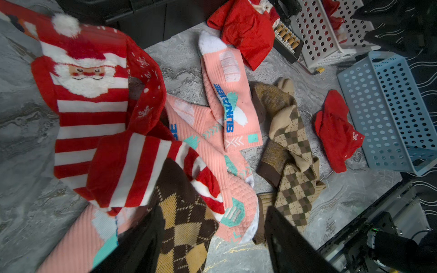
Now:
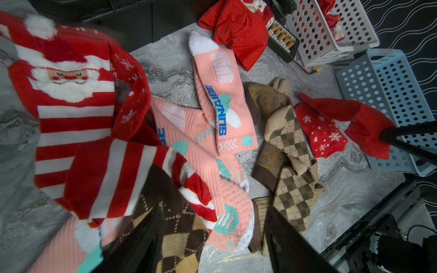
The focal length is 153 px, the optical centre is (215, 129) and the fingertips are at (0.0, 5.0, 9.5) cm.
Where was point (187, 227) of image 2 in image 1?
[199, 217]
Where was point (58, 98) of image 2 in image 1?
[77, 93]
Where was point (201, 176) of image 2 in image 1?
[211, 170]
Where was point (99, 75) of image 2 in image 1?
[115, 72]
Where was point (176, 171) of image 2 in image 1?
[189, 165]
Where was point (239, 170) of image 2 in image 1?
[244, 166]
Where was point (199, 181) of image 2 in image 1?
[210, 175]
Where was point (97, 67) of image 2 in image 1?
[114, 64]
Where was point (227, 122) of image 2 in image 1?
[234, 120]
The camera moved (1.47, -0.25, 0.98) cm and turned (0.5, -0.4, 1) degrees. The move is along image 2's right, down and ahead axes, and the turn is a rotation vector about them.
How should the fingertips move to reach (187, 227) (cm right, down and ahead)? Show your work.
Match in image 1: (199, 217)
Lens distortion: small
Without the rotation = (199, 217) rotated by (-0.5, 0.4, -1) degrees = (202, 219)
Shift in x = 202 − 187 = 15 px
Pixels from centre = 202 − 215 = -13 px
Depth = (focal length × move right − pixels from centre × move ahead) ÷ shift = (153 × 1.47 − (-13) × 0.98) ÷ 15 = (224.91 − (-12.74)) ÷ 15 = 237.65 ÷ 15 = 15.8 cm
Right of the camera ≈ -3.0 cm
Down from the camera ≈ 9.5 cm
From the fingertips = (right, down, depth) − fingertips = (-3.0, 9.5, 15.8) − (0.0, 5.0, 9.5) = (-3.0, 4.5, 6.3) cm
Between the fingers? no
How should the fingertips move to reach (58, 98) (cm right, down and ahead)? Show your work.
Match in image 1: (77, 93)
Lens distortion: small
Without the rotation = (77, 93) rotated by (-0.5, 0.4, -1) degrees = (79, 97)
Shift in x = 79 − 58 = 21 px
Pixels from centre = 79 − 215 = -136 px
Depth = (focal length × move right − pixels from centre × move ahead) ÷ shift = (153 × 1.47 − (-136) × 0.98) ÷ 21 = (224.91 − (-133.28)) ÷ 21 = 358.19 ÷ 21 = 17.1 cm
Right of the camera ≈ -17.6 cm
Down from the camera ≈ -3.3 cm
From the fingertips = (right, down, depth) − fingertips = (-17.6, -3.3, 17.1) − (0.0, 5.0, 9.5) = (-17.6, -8.3, 7.6) cm
Between the fingers? no
